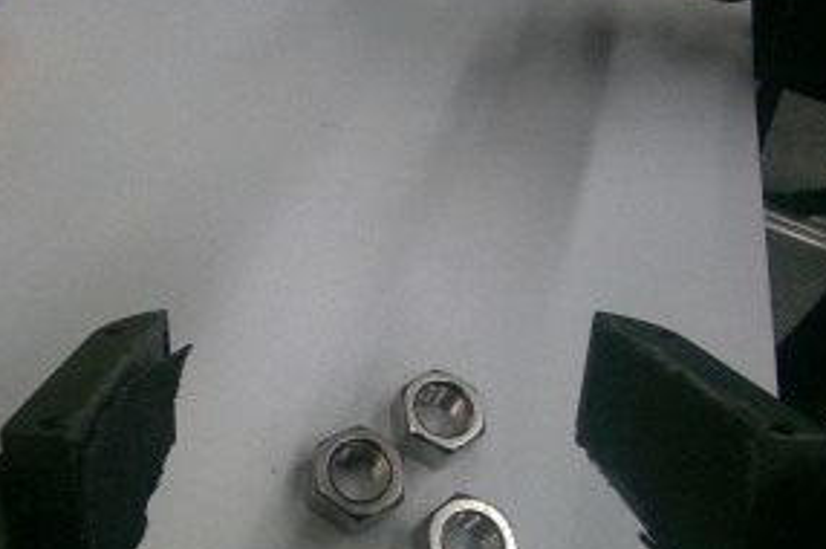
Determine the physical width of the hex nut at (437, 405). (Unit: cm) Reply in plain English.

2.3 cm wide.

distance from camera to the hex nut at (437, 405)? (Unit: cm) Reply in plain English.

About 16.4 cm.

